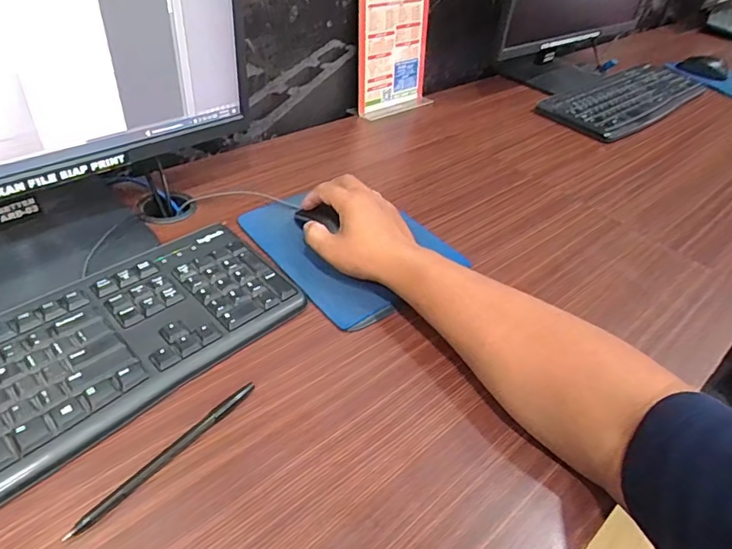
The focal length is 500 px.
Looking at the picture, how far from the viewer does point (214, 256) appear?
489mm

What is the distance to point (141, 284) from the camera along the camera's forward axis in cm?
45.2

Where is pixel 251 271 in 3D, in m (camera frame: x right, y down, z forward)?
(-0.111, -0.003, 0.481)

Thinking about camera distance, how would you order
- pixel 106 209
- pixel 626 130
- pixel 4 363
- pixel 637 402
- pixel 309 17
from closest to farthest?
pixel 637 402 → pixel 4 363 → pixel 106 209 → pixel 309 17 → pixel 626 130

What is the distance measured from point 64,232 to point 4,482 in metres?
0.260

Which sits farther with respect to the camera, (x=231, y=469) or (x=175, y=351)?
(x=175, y=351)

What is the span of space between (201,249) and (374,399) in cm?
22.8

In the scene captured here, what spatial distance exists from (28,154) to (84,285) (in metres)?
0.125

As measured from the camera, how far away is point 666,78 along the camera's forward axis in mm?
1019

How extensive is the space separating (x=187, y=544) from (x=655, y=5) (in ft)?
5.993

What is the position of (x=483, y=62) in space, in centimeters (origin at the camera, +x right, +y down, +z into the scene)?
(23.4, -42.2, 99.2)

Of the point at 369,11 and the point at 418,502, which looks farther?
the point at 369,11

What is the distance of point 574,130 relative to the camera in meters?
0.864

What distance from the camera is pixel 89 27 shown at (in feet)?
1.395

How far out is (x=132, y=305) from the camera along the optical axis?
0.432 m

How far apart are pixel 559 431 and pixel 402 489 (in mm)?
122

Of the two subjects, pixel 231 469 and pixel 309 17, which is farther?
pixel 309 17

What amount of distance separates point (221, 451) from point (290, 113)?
0.545 metres

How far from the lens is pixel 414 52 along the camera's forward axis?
2.761 ft

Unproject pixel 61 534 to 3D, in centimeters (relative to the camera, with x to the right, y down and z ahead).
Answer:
(-18.8, 16.1, 30.9)

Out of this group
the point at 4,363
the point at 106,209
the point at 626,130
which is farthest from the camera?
the point at 626,130

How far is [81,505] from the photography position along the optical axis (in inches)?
12.60

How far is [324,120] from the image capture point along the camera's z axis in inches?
31.37
